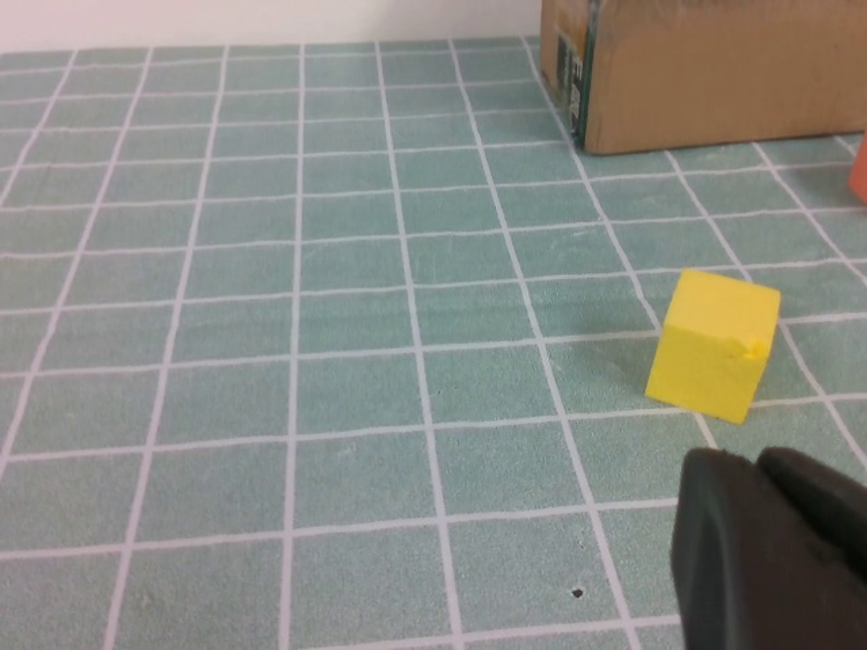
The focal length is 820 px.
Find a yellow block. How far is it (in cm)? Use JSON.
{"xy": [721, 318], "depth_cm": 28.1}
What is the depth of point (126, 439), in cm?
29.1
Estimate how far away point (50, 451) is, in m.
0.29
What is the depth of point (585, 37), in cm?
41.0
